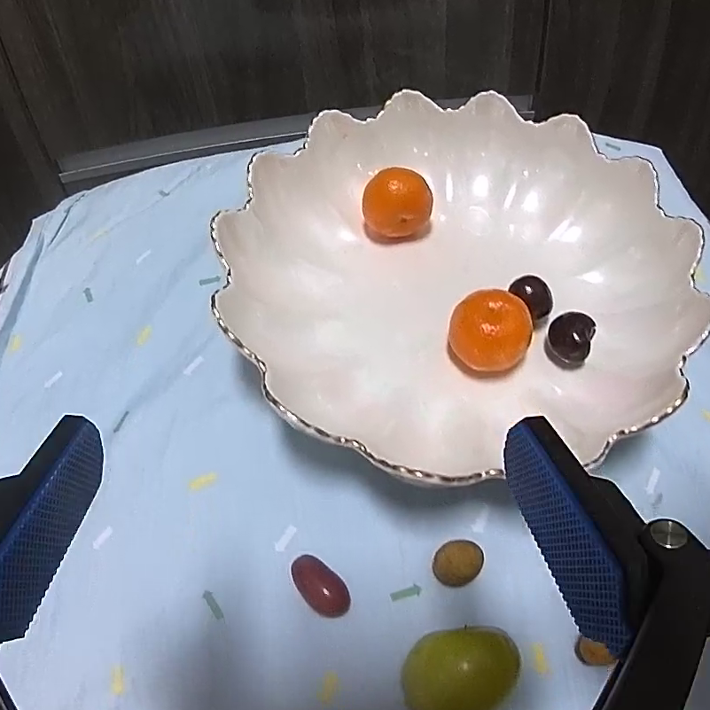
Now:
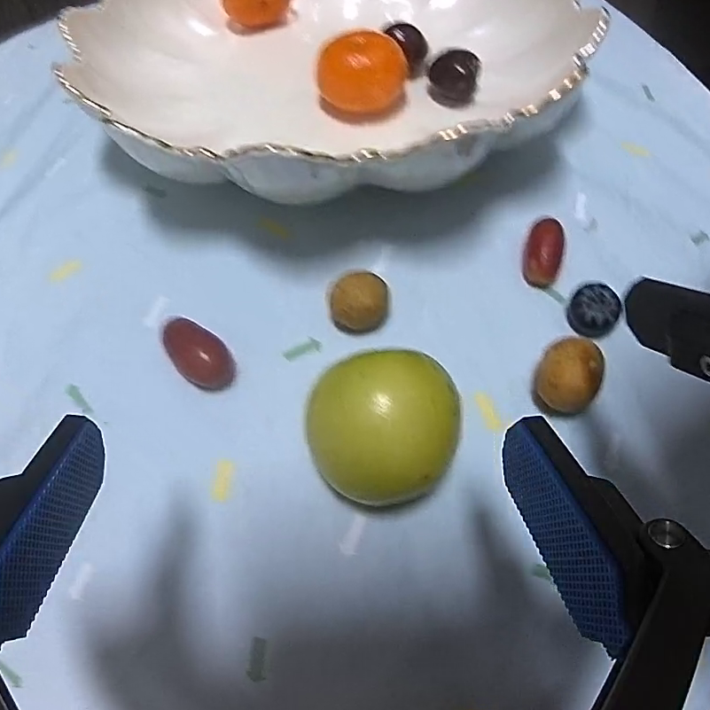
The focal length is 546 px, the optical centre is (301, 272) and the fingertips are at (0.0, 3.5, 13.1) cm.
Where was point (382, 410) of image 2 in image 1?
[462, 671]
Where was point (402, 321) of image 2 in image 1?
[489, 578]
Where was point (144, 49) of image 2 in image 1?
[287, 255]
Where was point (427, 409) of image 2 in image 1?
[496, 672]
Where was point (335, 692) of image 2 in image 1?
out of view
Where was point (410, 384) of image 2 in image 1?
[488, 656]
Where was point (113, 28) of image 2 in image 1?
[258, 232]
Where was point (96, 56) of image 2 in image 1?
[241, 268]
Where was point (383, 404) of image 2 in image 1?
[464, 668]
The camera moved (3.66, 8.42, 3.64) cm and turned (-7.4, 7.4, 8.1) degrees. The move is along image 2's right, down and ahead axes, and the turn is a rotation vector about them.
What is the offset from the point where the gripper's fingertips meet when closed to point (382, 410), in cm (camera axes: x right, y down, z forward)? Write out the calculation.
In image 1: (462, 671)
Lens distortion: too large to triangulate
Depth ≈ 14.6 cm
Right of the camera = (x − centre x) × depth / focal length = (382 − 301) × 14.6 / 546 = 2.2 cm
Down from the camera = (y − centre y) × depth / focal length = (410 − 272) × 14.6 / 546 = 3.7 cm
Offset = (right, down, depth) − fingertips = (2.2, 3.7, 14.6) − (0.0, 3.5, 13.1) = (2.2, 0.2, 1.5) cm
Between the fingers? maybe
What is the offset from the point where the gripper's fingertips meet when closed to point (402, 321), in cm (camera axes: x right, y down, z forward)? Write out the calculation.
In image 1: (489, 578)
Lens distortion: too large to triangulate
Depth ≈ 21.0 cm
Right of the camera = (x − centre x) × depth / focal length = (402 − 301) × 21.0 / 546 = 3.9 cm
Down from the camera = (y − centre y) × depth / focal length = (321 − 272) × 21.0 / 546 = 1.9 cm
Offset = (right, down, depth) − fingertips = (3.9, 1.9, 21.0) − (0.0, 3.5, 13.1) = (3.9, -1.6, 7.9) cm
Between the fingers? no
